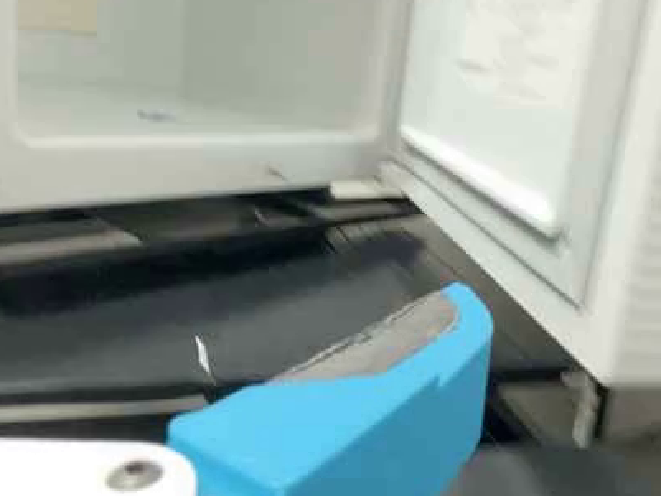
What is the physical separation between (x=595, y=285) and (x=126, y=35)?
52.5cm

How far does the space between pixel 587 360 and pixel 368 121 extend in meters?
0.32

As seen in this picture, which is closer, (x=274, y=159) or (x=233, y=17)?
(x=274, y=159)

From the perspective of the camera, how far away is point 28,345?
12.69 inches

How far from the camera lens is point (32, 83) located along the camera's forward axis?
569mm

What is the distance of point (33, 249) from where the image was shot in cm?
36.2

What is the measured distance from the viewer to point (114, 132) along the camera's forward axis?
0.42 m

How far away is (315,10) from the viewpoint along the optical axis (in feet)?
1.85

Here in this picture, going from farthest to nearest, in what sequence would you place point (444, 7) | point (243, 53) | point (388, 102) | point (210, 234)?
point (243, 53), point (388, 102), point (444, 7), point (210, 234)

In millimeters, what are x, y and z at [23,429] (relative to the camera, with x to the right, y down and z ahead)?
(-119, 71, 294)

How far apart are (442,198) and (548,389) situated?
5.45 inches

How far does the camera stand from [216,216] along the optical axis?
1.499ft

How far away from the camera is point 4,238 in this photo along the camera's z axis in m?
0.37

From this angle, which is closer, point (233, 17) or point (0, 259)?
point (0, 259)

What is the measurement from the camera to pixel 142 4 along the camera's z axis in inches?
25.74

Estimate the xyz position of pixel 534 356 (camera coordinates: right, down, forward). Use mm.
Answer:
(99, 53, 346)

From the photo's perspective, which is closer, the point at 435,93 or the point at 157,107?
the point at 435,93

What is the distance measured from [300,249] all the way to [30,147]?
0.18 meters

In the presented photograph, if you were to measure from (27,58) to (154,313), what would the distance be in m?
0.36

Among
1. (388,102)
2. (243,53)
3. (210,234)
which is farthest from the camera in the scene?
(243,53)

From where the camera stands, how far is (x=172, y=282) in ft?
1.32

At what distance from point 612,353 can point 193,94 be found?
49.1 centimetres

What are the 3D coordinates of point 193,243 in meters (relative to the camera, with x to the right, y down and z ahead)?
(-0.075, -0.003, 0.400)
